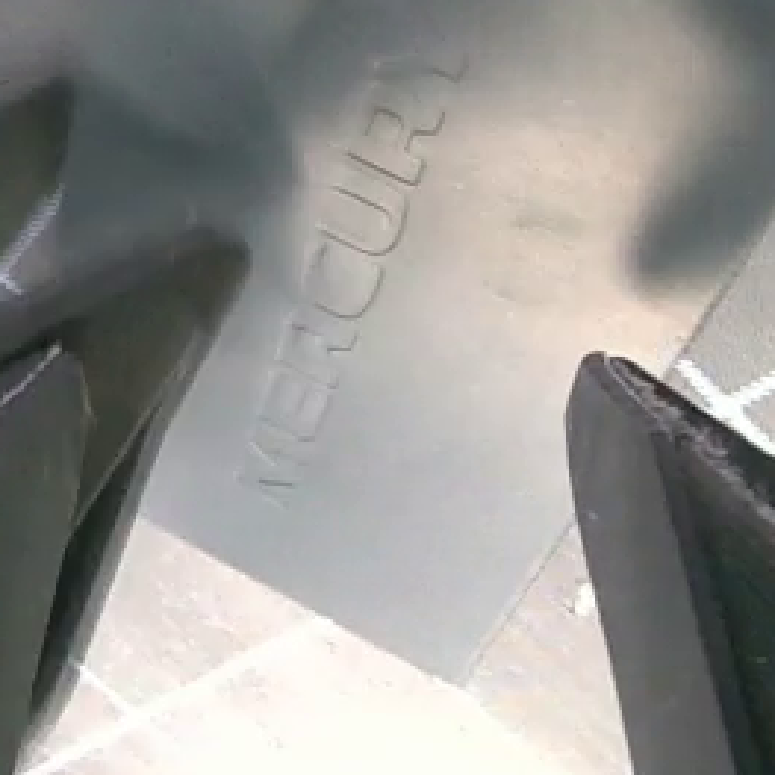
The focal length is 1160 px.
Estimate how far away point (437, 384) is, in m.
0.182
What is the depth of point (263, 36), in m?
0.161
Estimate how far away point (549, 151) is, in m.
0.153
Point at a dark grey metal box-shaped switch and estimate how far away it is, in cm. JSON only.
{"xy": [505, 27], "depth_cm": 14.6}
